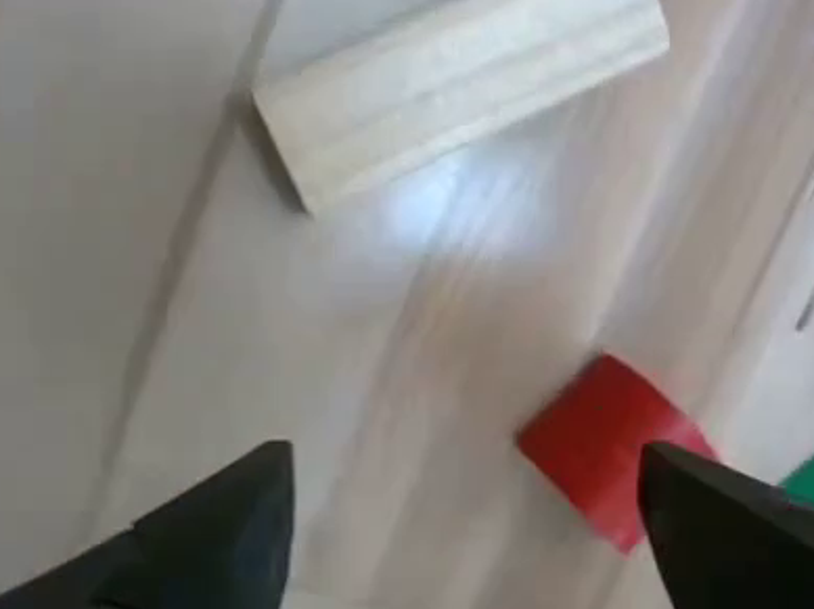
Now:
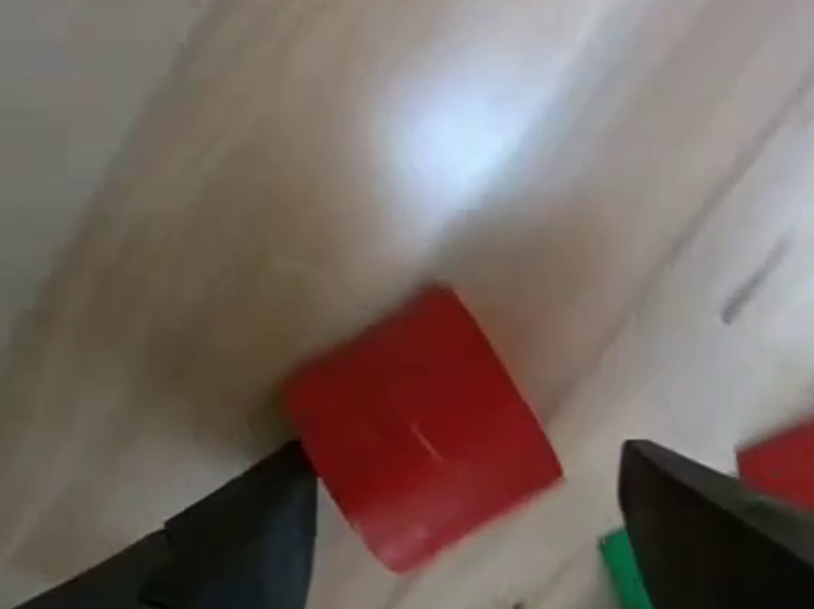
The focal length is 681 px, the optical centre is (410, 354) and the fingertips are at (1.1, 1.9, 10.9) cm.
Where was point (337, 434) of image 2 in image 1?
[559, 460]
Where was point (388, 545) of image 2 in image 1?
[616, 532]
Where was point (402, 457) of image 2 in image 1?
[606, 470]
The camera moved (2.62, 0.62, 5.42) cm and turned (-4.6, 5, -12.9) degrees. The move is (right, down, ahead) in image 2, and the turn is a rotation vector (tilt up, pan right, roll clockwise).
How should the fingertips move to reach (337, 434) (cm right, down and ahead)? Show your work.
Match in image 1: (559, 460)
Lens distortion: small
Without the rotation = (559, 460) rotated by (4.6, -5, 12.9) degrees = (476, 427)
Shift in x = 476 - 337 = 139 px
Pixels from centre = 476 - 410 = 66 px
Depth = (focal length * move right - pixels from centre * move ahead) / shift = (681 * 2.62 - 66 * 5.42) / 139 = (1784.22 - 357.72) / 139 = 1426.5 / 139 = 10.3 cm
Right of the camera = (x - centre x) * depth / focal length = (337 - 410) * 10.3 / 681 = -1.1 cm
Down from the camera = (y - centre y) * depth / focal length = (434 - 354) * 10.3 / 681 = 1.2 cm
From the fingertips = (right, down, depth) - fingertips = (-1.1, 1.2, 10.3) - (1.1, 1.9, 10.9) = (-2.2, -0.7, -0.6) cm
Would closing now pinch that exact spot? maybe
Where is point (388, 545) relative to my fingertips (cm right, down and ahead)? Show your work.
Match in image 1: (616, 532)
Lens distortion: small
Without the rotation = (616, 532) rotated by (4.6, -5, 12.9) degrees = (513, 505)
Shift in x = 513 - 388 = 125 px
Pixels from centre = 513 - 410 = 103 px
Depth = (focal length * move right - pixels from centre * move ahead) / shift = (681 * 2.62 - 103 * 5.42) / 125 = (1784.22 - 558.26) / 125 = 1225.96 / 125 = 9.8 cm
Right of the camera = (x - centre x) * depth / focal length = (388 - 410) * 9.8 / 681 = -0.3 cm
Down from the camera = (y - centre y) * depth / focal length = (545 - 354) * 9.8 / 681 = 2.7 cm
From the fingertips = (right, down, depth) - fingertips = (-0.3, 2.7, 9.8) - (1.1, 1.9, 10.9) = (-1.4, 0.8, -1.1) cm
Would closing now pinch that exact spot? yes
